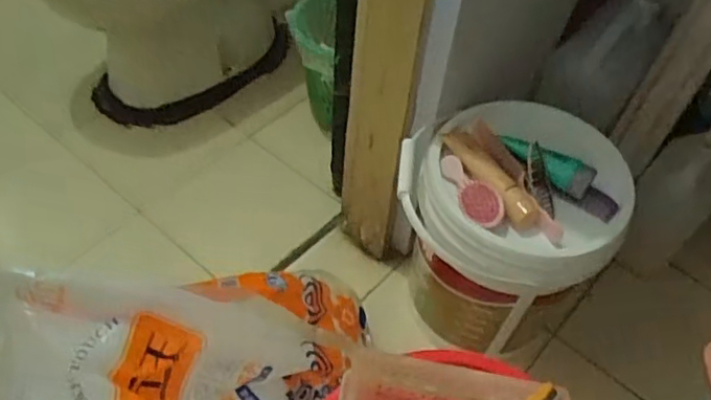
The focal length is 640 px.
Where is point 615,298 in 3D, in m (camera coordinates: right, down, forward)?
(0.555, 0.211, 1.371)

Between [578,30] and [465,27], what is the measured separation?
10.89 inches

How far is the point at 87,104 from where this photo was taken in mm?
1543

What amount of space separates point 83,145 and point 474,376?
1.336 m

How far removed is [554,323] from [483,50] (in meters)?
0.521

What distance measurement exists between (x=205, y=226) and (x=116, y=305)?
1.960ft

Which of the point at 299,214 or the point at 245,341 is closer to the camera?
the point at 245,341

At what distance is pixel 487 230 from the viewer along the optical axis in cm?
87.0

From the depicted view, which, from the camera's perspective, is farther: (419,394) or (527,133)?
(527,133)

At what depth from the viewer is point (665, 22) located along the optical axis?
121.3 centimetres

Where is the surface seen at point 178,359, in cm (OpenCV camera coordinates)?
(-22.5, 20.3, 81.6)

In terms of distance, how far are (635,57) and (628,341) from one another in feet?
1.960

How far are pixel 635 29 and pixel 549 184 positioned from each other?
0.510m

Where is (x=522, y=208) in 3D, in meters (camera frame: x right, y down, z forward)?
(0.227, 0.012, 0.872)

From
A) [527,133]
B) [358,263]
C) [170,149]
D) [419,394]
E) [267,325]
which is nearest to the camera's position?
[419,394]

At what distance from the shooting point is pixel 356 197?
123.0 cm

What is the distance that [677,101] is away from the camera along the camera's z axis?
3.962 ft

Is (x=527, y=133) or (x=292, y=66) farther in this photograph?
(x=292, y=66)

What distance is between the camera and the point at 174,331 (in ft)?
2.656

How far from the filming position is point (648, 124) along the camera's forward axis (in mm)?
1230

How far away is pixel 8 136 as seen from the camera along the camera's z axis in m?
1.662

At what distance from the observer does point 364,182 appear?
1208 millimetres

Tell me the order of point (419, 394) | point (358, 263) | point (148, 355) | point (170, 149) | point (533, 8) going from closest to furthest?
point (419, 394) → point (148, 355) → point (533, 8) → point (358, 263) → point (170, 149)
